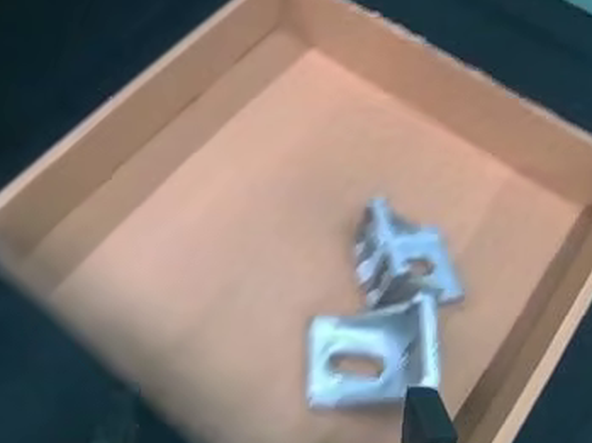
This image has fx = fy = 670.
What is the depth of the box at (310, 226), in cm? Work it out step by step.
True span ~ 20.4 cm
Opposite edges: (176, 425), (432, 47)
Span in pixels = sqrt((432 - 176)**2 + (425 - 47)**2) = 457 px
Depth = focal length * true span / span in pixels = 670 * 20.4 / 457 = 29.9 cm
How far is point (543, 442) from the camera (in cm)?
26.0
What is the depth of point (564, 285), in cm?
27.8
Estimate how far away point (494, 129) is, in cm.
31.8
